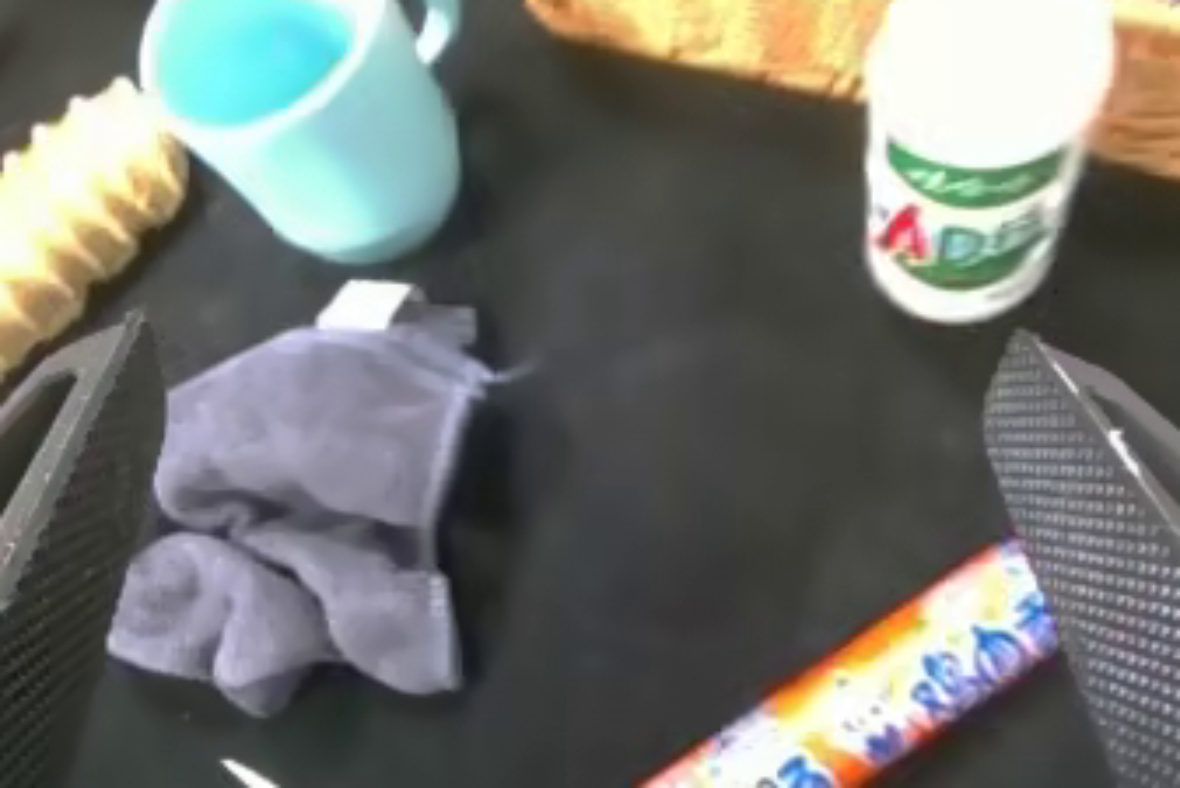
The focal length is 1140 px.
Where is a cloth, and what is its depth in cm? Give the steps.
Position in the image: (292, 583)
Edges: (280, 705), (315, 331)
Size in pixels = sqrt((315 - 280)**2 + (705 - 331)**2) = 376 px
Actual size ~ 11.3 cm
Distance = focal length * actual size / size in pixels = 1140 * 11.3 / 376 = 34.3 cm
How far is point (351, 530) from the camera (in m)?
0.34
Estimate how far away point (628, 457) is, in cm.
34.7
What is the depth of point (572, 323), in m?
0.37
